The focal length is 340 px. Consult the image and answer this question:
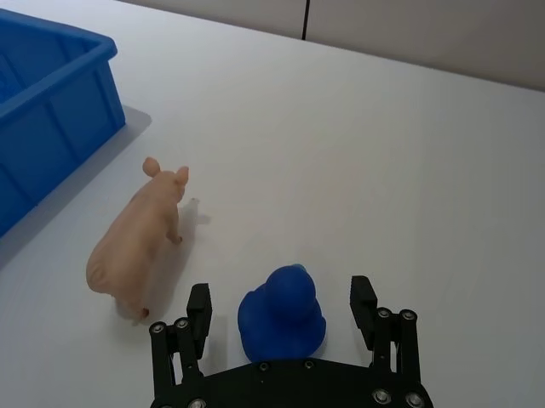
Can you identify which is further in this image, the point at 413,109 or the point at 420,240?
the point at 413,109

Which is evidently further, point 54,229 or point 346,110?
point 346,110

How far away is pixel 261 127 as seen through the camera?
30.8 cm

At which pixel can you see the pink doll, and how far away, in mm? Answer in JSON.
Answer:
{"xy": [136, 246], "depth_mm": 165}

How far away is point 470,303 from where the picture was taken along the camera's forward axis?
0.675 ft

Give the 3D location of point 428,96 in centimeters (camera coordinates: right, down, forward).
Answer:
(16.9, -11.6, 35.6)

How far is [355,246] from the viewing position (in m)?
0.23

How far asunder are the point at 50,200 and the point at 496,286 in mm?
310

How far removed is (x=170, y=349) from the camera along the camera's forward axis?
0.14m

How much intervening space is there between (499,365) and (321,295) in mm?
103

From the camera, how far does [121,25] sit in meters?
0.43

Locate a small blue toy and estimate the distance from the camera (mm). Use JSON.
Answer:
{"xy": [283, 321], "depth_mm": 155}

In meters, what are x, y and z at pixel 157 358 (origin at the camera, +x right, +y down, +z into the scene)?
(-0.044, 0.060, 0.130)

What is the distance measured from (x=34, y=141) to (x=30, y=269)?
0.08 meters

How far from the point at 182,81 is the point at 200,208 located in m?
0.18

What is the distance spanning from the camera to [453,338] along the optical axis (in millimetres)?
191

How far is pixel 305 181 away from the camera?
0.27 meters

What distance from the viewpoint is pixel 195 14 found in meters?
0.46
